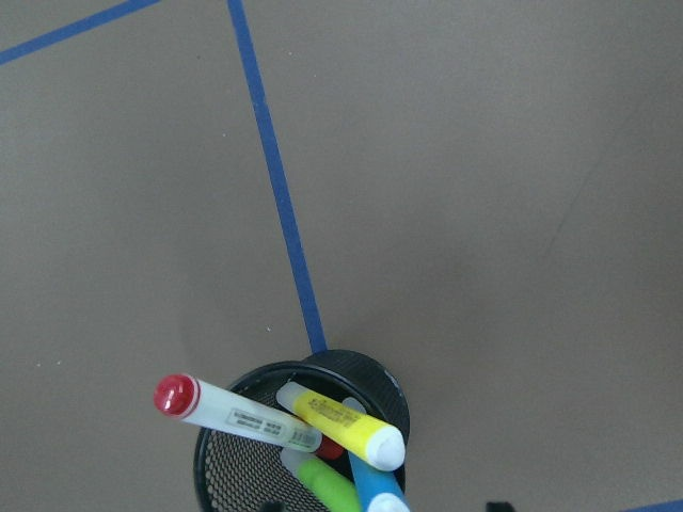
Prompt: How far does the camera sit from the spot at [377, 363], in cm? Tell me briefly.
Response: The spot at [377, 363] appears at a camera distance of 29.0 cm.

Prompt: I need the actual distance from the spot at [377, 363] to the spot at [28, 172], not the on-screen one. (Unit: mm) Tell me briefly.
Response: Taking depth into account, the spot at [377, 363] and the spot at [28, 172] are 284 mm apart.

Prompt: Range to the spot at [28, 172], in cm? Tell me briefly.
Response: In camera coordinates, the spot at [28, 172] has a depth of 35.5 cm.

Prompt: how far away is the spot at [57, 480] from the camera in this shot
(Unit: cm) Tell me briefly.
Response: Along the camera's viewing axis, the spot at [57, 480] is 32.8 cm out.

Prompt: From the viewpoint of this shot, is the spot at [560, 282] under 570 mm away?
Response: yes

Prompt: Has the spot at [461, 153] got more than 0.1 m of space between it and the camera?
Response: yes

